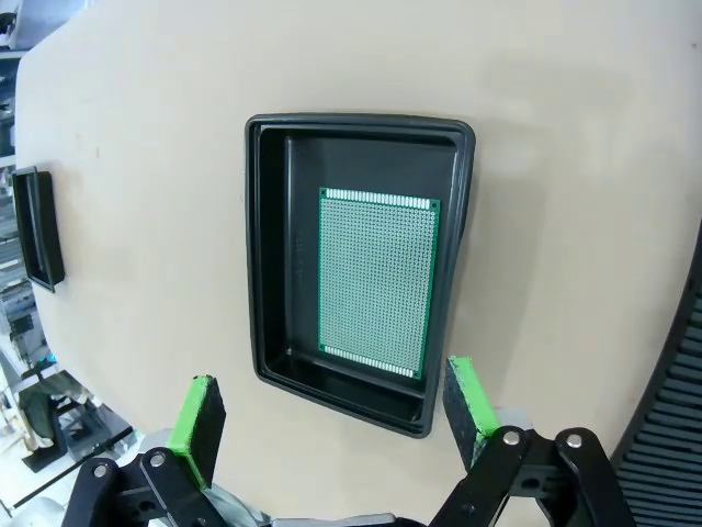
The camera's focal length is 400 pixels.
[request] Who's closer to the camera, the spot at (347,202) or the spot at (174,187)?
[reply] spot at (347,202)
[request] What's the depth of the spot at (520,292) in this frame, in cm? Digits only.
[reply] 21.4
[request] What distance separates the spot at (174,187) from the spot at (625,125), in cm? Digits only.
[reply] 33.4
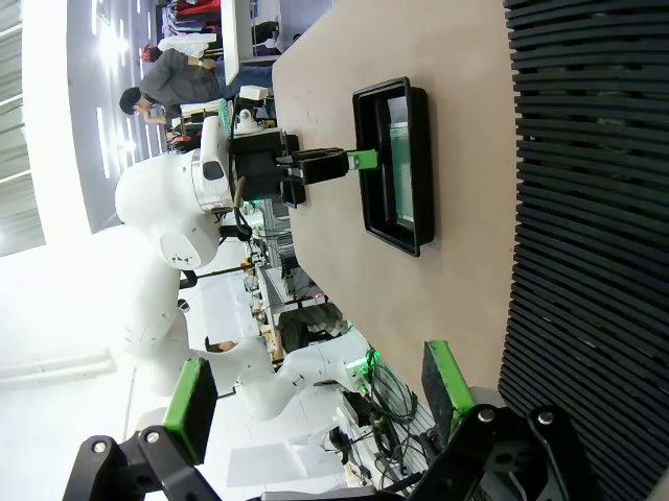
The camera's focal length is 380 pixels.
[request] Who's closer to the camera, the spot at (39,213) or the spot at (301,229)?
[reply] spot at (301,229)
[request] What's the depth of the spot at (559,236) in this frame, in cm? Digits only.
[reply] 22.7
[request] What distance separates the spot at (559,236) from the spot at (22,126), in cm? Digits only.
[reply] 473.4
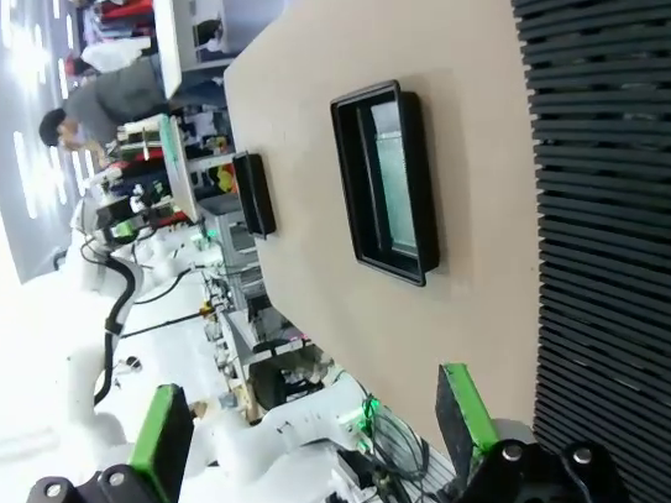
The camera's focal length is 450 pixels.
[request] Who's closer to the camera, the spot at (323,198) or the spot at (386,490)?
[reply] spot at (323,198)
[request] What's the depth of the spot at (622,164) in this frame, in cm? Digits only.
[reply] 20.5
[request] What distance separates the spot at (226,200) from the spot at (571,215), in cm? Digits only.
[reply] 281.9
